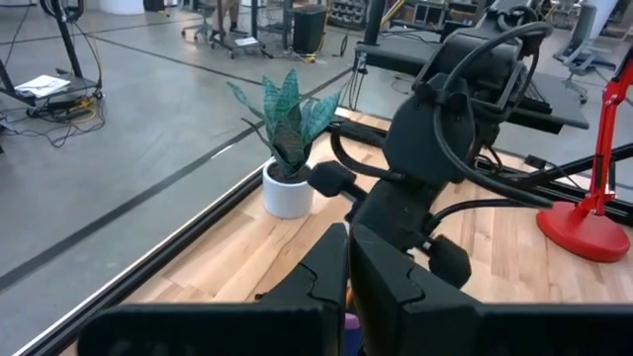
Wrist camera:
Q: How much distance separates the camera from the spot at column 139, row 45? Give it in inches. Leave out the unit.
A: 165.5
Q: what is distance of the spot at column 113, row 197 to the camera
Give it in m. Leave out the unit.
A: 1.952
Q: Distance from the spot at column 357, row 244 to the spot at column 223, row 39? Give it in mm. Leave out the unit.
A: 4854
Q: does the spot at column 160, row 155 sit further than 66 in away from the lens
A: Yes
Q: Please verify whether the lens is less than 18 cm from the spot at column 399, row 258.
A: Yes
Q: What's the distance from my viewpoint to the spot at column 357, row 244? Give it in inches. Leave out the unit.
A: 3.5
